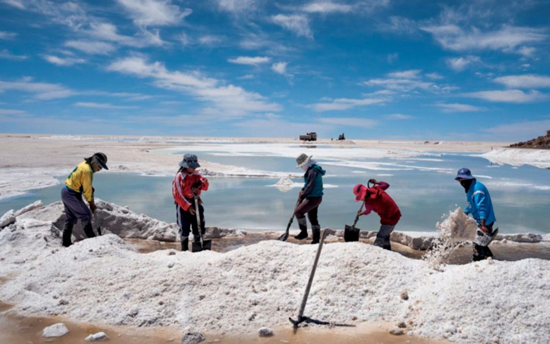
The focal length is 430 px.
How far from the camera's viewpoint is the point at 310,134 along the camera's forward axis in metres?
59.2

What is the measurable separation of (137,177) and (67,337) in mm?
11684

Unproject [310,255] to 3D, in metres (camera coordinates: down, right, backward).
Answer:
(0.83, 0.36, -4.28)

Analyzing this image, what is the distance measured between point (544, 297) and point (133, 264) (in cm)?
368

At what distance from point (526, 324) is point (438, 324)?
0.64 m

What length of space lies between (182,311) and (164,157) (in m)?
20.4

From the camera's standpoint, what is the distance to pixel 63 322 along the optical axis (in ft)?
11.7

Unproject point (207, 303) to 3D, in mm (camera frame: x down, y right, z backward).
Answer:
(1124, -576, -3684)

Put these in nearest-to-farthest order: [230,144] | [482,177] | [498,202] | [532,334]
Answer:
[532,334], [498,202], [482,177], [230,144]

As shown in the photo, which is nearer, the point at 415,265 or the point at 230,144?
the point at 415,265

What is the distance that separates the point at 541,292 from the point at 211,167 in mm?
14644

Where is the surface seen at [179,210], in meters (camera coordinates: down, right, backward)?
(0.49, -1.22, -5.53)

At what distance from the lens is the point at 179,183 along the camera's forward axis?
5469mm

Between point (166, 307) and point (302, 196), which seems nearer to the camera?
point (166, 307)

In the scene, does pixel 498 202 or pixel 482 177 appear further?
pixel 482 177

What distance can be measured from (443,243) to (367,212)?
1.15 meters

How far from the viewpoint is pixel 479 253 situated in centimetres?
496

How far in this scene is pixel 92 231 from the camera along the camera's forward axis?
5.71 m

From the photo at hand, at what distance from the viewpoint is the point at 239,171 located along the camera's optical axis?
15.9 m

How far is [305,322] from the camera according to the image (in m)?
3.49

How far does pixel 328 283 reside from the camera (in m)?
3.89

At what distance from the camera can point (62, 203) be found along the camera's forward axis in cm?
738

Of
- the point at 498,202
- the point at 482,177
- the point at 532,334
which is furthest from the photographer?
the point at 482,177
